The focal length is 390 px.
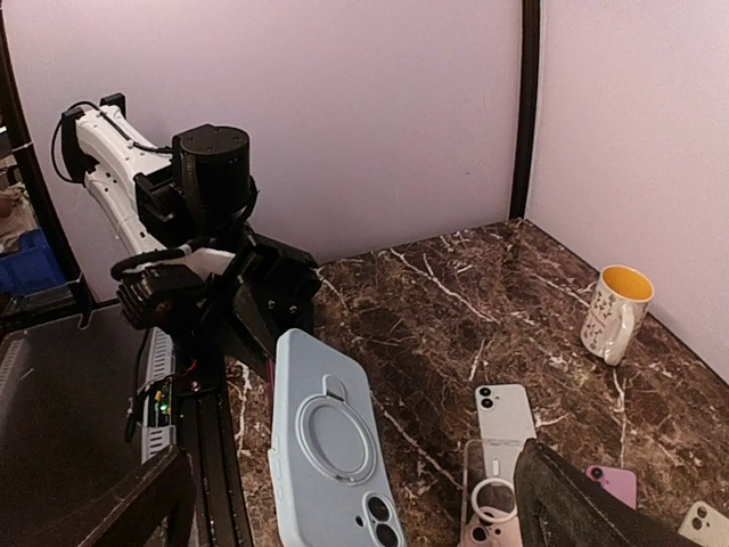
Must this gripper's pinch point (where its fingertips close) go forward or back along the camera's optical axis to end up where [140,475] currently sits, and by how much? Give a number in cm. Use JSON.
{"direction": "back", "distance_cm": 2.0}

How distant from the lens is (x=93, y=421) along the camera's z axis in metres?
0.46

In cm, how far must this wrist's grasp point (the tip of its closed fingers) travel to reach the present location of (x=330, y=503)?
9.6

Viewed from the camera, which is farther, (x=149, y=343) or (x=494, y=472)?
(x=149, y=343)

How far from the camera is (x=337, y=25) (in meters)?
0.59

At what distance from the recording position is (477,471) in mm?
389

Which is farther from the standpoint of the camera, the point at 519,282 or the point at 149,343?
the point at 519,282

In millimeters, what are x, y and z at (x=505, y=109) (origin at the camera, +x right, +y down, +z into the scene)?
(342, -371, 784)

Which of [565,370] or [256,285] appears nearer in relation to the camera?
[256,285]

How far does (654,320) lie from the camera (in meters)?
0.55

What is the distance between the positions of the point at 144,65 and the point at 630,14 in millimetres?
831

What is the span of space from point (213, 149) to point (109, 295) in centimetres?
60.9

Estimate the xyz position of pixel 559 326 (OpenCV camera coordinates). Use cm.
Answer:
(33.4, 8.4, 57.0)

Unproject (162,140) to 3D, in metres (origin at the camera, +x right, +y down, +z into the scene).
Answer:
(-0.332, -0.232, 0.594)

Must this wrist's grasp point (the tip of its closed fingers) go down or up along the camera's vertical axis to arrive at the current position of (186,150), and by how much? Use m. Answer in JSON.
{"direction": "up", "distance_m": 0.145}

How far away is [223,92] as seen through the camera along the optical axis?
589 mm

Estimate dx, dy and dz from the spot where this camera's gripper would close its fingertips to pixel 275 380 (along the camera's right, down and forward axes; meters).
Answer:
(-0.051, 0.015, 0.146)

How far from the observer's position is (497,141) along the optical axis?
0.82 metres

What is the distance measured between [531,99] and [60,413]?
43.04 inches

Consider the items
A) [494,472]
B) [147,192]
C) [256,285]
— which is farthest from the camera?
[494,472]

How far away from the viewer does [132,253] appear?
48.2cm

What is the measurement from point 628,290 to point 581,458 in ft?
0.84

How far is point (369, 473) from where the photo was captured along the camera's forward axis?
20.1 centimetres

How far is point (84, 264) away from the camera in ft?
2.14

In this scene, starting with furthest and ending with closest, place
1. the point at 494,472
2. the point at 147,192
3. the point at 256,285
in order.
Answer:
the point at 494,472 → the point at 147,192 → the point at 256,285

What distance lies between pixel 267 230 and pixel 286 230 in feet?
0.13

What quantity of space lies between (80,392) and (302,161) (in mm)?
565
